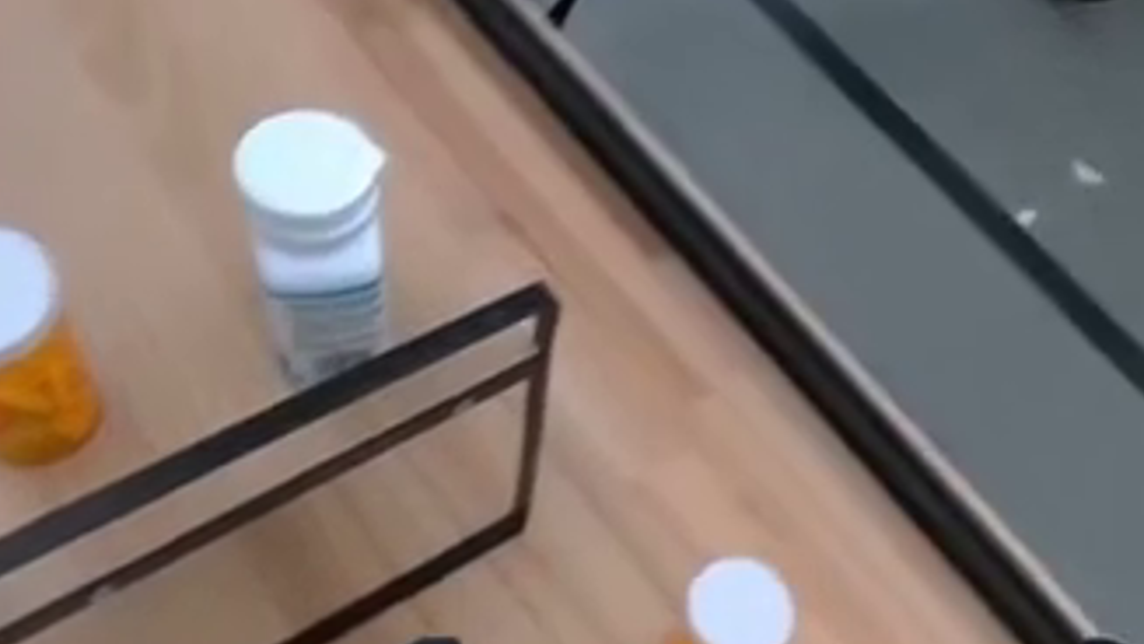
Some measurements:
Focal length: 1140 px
What depth would a depth sensor at the camera report for the round white cap at x=736, y=596 (millimeters)? Leave out the unit.
Answer: 468
Planning a pinch grasp on the white bottle at x=309, y=162: how wide is it (millimeters)? Leave out the unit.
Answer: 34
Give an estimate of the overall length of the white bottle at x=309, y=162. Use millimeters. Leave out the unit.
Answer: 82
Which is the more faraway one, the white bottle at x=309, y=162 or the black frame rail at x=526, y=306?
Answer: black frame rail
If you stretched a string from the white bottle at x=309, y=162 straight to the round white cap at x=736, y=596, how long would it be (millimeters)? Leave out the unit.
Answer: 238
